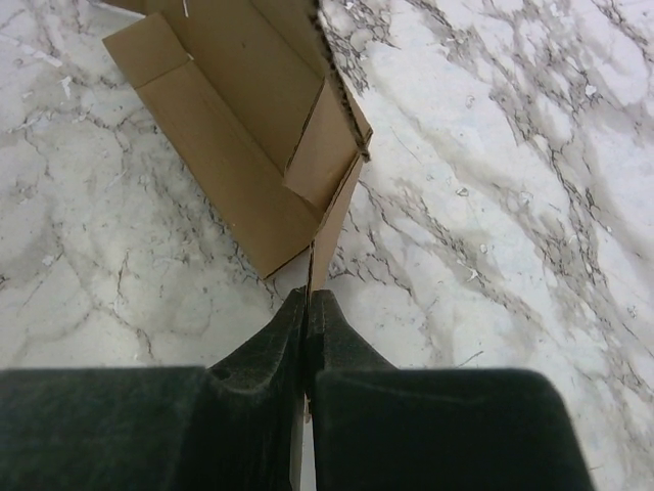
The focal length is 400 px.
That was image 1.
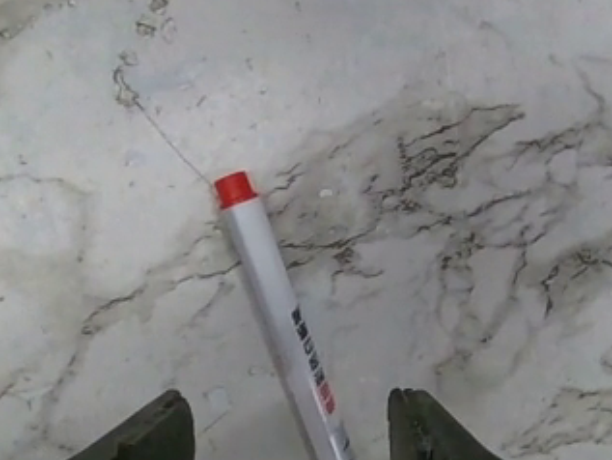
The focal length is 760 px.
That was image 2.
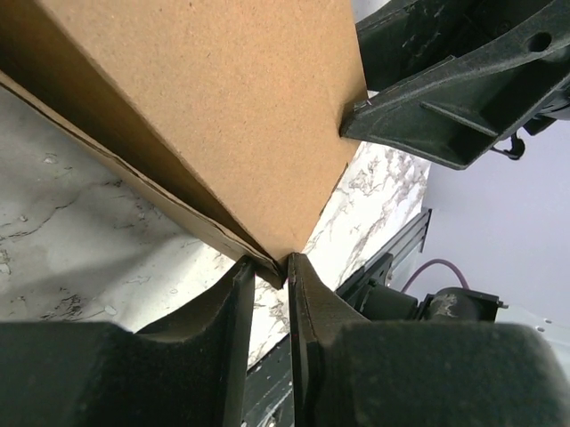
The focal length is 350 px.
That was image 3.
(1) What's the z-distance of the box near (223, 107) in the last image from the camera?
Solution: 8.7 cm
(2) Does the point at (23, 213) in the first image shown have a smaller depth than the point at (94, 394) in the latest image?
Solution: No
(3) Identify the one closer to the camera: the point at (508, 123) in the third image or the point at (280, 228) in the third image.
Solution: The point at (280, 228) in the third image
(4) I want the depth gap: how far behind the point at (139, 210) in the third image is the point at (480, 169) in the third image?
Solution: 44.5 cm
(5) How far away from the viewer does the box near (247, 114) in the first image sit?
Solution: 24.9 cm
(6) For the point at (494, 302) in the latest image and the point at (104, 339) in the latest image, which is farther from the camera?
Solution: The point at (494, 302) in the latest image
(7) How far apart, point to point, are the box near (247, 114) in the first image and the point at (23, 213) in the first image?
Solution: 15.1 cm
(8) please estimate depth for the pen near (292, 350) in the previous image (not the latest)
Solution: 19.9 cm
